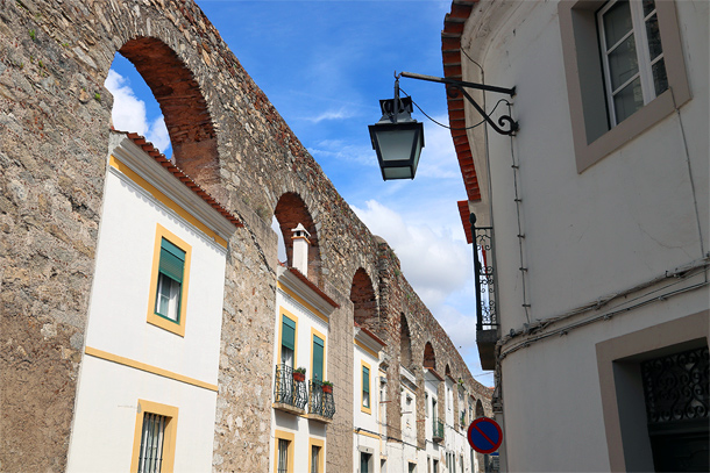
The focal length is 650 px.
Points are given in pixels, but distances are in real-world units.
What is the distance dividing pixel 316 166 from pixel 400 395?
9059 mm

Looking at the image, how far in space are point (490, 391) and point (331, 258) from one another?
1423 inches

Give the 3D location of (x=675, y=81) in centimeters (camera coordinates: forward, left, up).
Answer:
(397, -195, 94)

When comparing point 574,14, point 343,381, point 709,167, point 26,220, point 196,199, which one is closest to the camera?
point 709,167

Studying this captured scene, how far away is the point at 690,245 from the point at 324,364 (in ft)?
37.3

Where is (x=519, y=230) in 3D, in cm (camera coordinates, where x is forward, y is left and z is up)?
(572, -145, 5)

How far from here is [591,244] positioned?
4.60 meters

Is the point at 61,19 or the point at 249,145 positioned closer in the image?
the point at 61,19

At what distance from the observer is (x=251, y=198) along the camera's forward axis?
11789mm

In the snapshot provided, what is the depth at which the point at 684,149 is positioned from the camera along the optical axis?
152 inches

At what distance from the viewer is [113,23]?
8258 mm

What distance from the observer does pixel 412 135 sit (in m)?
5.53

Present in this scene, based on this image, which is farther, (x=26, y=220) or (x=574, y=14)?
(x=26, y=220)

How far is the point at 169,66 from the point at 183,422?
5.38 m

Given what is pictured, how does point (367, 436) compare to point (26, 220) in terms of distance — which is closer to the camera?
point (26, 220)

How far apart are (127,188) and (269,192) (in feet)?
15.8

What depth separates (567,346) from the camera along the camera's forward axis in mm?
4758

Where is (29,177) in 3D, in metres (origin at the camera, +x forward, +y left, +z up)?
(6.46, 3.22, 0.59)

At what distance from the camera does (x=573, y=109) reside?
496cm

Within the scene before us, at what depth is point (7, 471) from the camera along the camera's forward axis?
5680 mm

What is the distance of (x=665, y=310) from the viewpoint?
152 inches

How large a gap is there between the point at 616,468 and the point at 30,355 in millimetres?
5171

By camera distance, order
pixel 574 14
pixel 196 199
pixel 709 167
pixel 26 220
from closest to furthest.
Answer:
1. pixel 709 167
2. pixel 574 14
3. pixel 26 220
4. pixel 196 199
